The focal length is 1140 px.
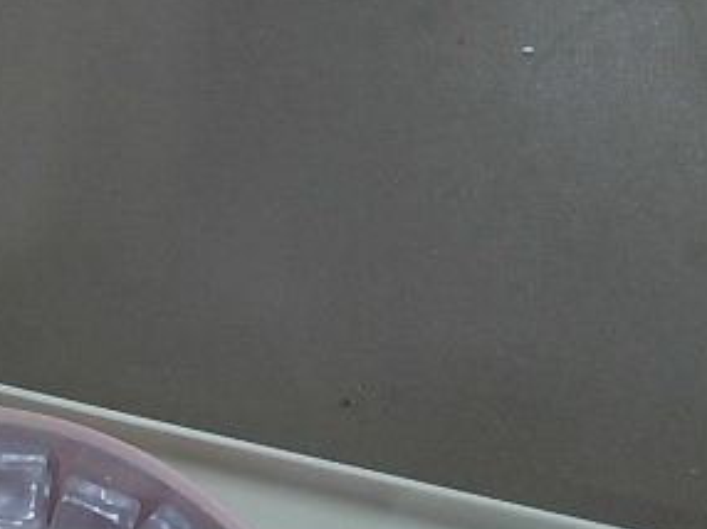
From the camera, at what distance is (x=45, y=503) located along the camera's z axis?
259 mm

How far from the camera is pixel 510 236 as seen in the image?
0.353 metres

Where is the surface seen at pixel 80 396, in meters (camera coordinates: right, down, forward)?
(-0.084, 0.041, 0.344)

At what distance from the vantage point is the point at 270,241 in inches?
13.93

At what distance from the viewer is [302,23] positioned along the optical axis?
369 millimetres

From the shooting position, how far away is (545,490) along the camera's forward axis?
33.5 cm

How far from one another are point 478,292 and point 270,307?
63mm

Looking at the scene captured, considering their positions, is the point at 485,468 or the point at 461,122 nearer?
the point at 485,468

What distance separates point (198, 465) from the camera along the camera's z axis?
33.5 centimetres

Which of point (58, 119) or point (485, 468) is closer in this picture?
point (485, 468)

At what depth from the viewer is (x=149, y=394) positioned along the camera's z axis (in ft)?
1.127

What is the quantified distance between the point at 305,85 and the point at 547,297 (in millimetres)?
100

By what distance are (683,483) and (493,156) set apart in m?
0.110

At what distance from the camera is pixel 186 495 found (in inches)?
9.44

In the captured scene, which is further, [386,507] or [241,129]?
[241,129]

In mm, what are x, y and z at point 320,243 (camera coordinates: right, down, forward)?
(-10, -6, 353)

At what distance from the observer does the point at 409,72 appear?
0.365 metres

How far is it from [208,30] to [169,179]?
5.1 centimetres

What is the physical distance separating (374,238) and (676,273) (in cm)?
8.9

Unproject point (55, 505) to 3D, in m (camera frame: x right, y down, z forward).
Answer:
(-0.070, 0.057, 0.263)

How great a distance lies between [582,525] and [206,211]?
0.475 ft
